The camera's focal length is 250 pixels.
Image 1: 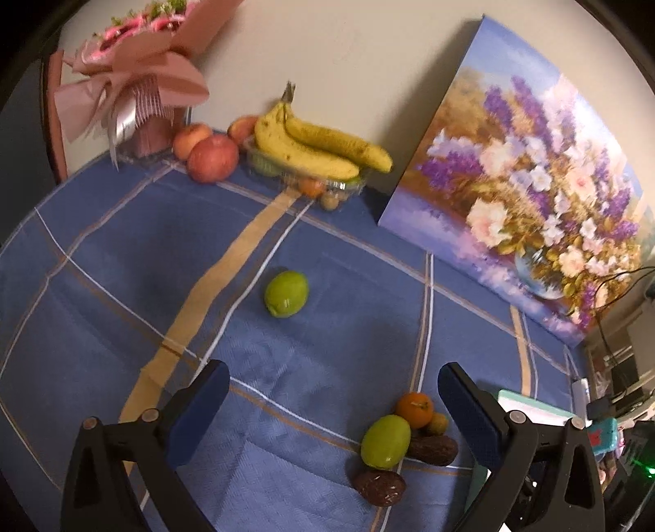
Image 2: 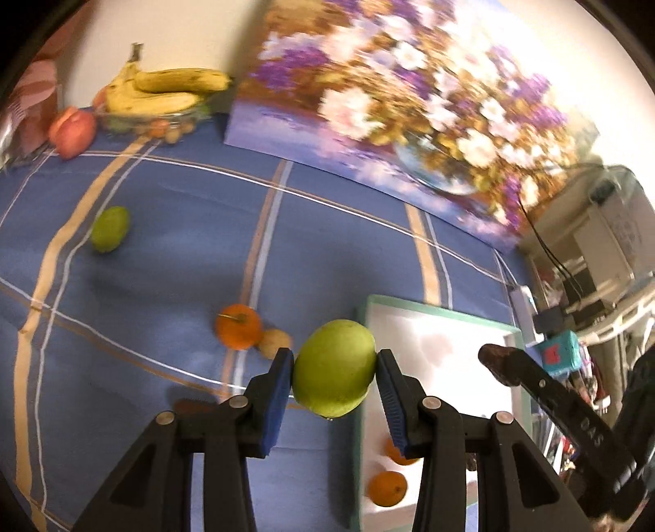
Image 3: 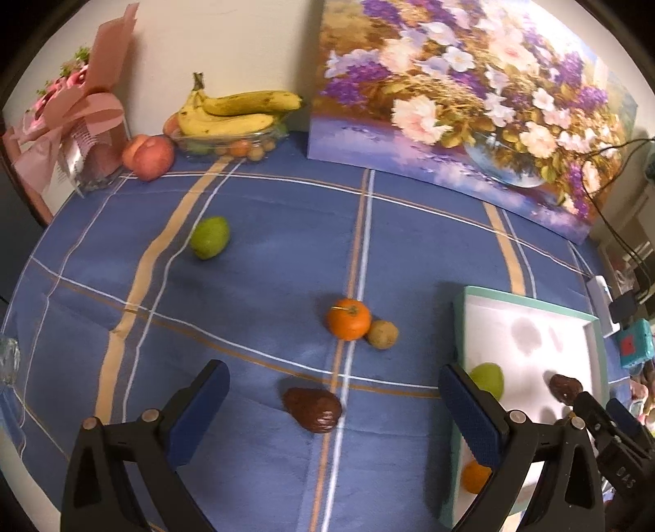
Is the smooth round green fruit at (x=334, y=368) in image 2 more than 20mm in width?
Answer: yes
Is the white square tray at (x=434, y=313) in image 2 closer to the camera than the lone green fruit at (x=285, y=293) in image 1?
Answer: no
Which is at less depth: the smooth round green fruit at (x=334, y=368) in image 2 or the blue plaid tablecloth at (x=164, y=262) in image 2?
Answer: the smooth round green fruit
